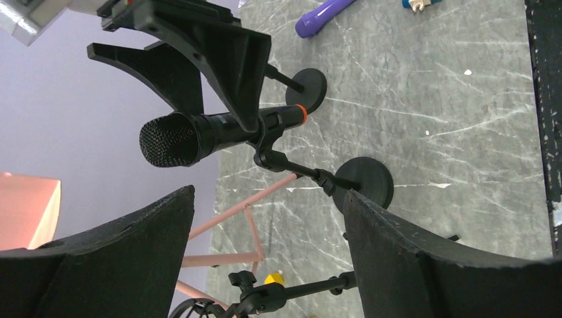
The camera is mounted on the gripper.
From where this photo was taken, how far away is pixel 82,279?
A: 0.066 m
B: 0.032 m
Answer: A
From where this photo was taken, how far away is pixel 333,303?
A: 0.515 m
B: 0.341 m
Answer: A
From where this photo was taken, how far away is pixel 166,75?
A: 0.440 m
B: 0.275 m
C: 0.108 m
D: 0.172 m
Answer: B
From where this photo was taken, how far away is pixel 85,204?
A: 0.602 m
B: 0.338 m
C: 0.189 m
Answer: A
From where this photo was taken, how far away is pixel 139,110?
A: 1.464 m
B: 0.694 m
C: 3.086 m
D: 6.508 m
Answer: B
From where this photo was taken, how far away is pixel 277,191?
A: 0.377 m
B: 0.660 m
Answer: B
